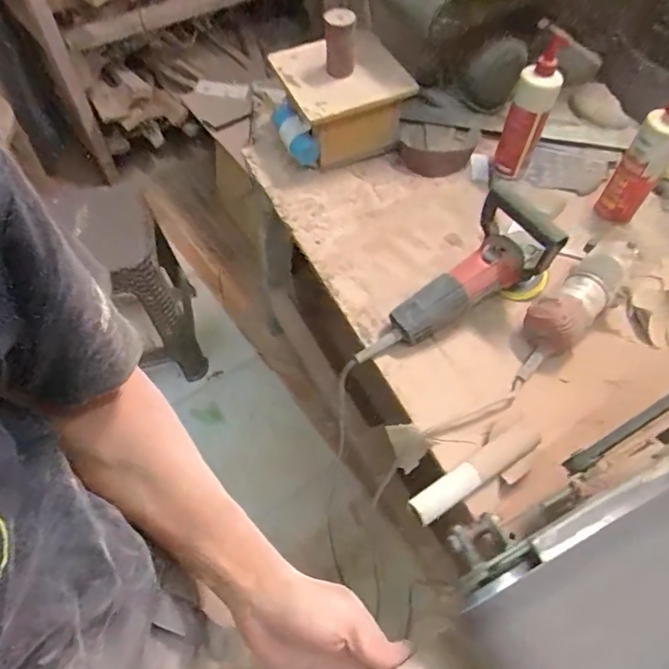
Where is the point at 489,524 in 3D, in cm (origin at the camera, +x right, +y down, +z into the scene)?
(11.3, 13.9, 37.4)

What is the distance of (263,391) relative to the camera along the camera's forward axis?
1.47m

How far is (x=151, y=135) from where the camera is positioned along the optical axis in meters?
1.73

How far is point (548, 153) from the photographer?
99.3 cm

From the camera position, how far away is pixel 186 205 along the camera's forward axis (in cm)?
178.3

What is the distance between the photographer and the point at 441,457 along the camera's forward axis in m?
0.65

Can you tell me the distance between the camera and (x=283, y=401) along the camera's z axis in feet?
4.76

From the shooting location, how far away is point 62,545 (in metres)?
0.30

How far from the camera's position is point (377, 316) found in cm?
77.3

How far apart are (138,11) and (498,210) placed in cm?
124.6

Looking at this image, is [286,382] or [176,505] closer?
[176,505]

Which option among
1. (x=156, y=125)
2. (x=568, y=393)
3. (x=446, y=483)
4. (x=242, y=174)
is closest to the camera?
(x=446, y=483)

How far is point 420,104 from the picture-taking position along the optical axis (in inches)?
40.01

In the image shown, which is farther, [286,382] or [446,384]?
[286,382]

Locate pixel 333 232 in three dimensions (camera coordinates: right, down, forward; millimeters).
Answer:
(-2, -173, 868)

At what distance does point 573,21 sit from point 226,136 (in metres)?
0.85

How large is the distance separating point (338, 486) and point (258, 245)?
2.531ft

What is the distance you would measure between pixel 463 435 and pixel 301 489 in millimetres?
778

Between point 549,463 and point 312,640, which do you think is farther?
point 549,463

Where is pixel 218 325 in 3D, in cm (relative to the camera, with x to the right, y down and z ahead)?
(-36.0, -2.7, 159.3)

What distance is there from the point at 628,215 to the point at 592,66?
0.37 meters

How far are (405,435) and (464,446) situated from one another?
0.253 ft

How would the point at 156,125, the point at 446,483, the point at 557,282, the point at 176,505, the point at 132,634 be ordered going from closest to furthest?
1. the point at 132,634
2. the point at 176,505
3. the point at 446,483
4. the point at 557,282
5. the point at 156,125
